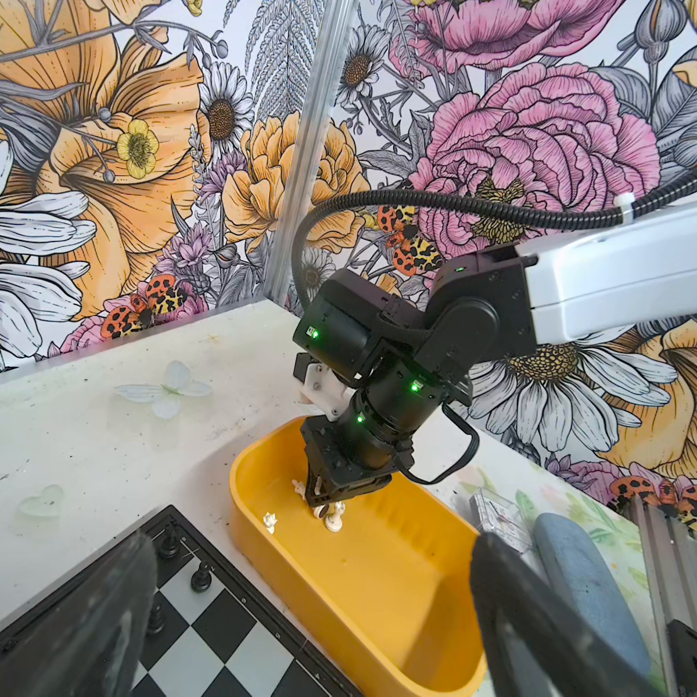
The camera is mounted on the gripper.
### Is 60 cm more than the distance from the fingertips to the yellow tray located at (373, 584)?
yes

